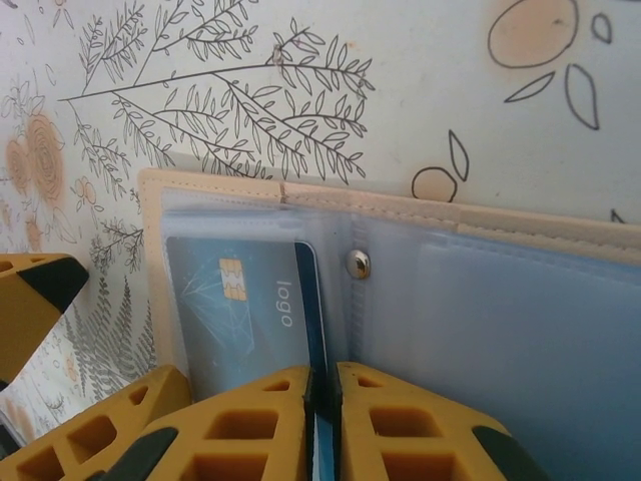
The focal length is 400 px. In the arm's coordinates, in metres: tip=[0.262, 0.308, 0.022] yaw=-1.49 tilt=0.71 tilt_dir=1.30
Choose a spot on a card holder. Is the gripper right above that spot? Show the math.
Card holder: pixel (220, 185)
Where the gripper would land: (344, 369)
Error right in the picture ≈ -0.039 m
Error up in the picture ≈ 0.044 m
Picture right, in the arm's axes = (cos(yaw), sin(yaw)) = (cos(-1.49), sin(-1.49)) = (0.081, -0.997)
Picture up, in the arm's axes = (-sin(yaw), cos(yaw)) = (0.997, 0.081)
Move = error right × picture right + error up × picture up = -0.039 × (0.081, -0.997) + 0.044 × (0.997, 0.081) = (0.041, 0.042) m
Target = tip + move = (0.262, 0.308) + (0.041, 0.042) = (0.303, 0.350) m
Distance to move = √(0.041² + 0.042²) = 0.059 m
Lined up (within 0.02 m)? 0.059 ≥ 0.02, so no
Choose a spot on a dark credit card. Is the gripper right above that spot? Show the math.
Dark credit card: pixel (312, 301)
Where the gripper would land: (344, 369)
Error right in the picture ≈ -0.002 m
Error up in the picture ≈ 0.021 m
Picture right, in the arm's axes = (cos(yaw), sin(yaw)) = (cos(-1.49), sin(-1.49)) = (0.081, -0.997)
Picture up, in the arm's axes = (-sin(yaw), cos(yaw)) = (0.997, 0.081)
Move = error right × picture right + error up × picture up = -0.002 × (0.081, -0.997) + 0.021 × (0.997, 0.081) = (0.021, 0.004) m
Target = tip + move = (0.262, 0.308) + (0.021, 0.004) = (0.283, 0.312) m
Distance to move = √(0.021² + 0.004²) = 0.021 m
Lined up (within 0.02 m)? 0.021 ≥ 0.02, so no
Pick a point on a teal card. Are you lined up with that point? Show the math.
Teal card: pixel (240, 301)
Where the gripper would land: (344, 369)
Error right in the picture ≈ -0.024 m
Error up in the picture ≈ 0.016 m
Picture right, in the arm's axes = (cos(yaw), sin(yaw)) = (cos(-1.49), sin(-1.49)) = (0.081, -0.997)
Picture up, in the arm's axes = (-sin(yaw), cos(yaw)) = (0.997, 0.081)
Move = error right × picture right + error up × picture up = -0.024 × (0.081, -0.997) + 0.016 × (0.997, 0.081) = (0.014, 0.025) m
Target = tip + move = (0.262, 0.308) + (0.014, 0.025) = (0.276, 0.333) m
Distance to move = √(0.014² + 0.025²) = 0.029 m
Lined up (within 0.02 m)? 0.029 ≥ 0.02, so no
